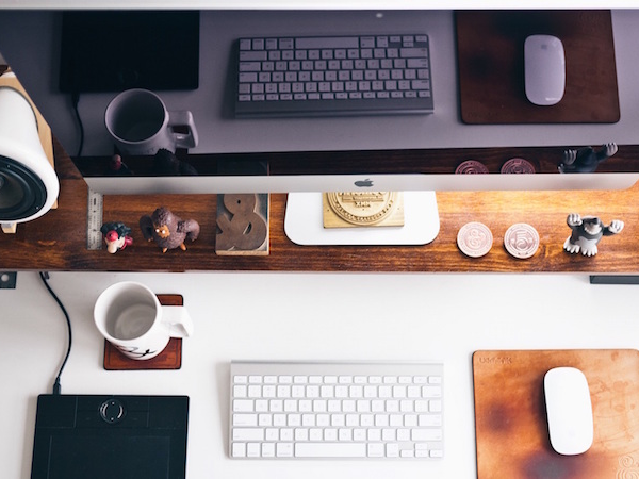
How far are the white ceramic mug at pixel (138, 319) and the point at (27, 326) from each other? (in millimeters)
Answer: Roughly 149 millimetres
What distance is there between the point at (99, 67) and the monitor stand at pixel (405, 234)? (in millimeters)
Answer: Roughly 408 millimetres
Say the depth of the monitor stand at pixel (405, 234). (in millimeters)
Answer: Roughly 1073 millimetres
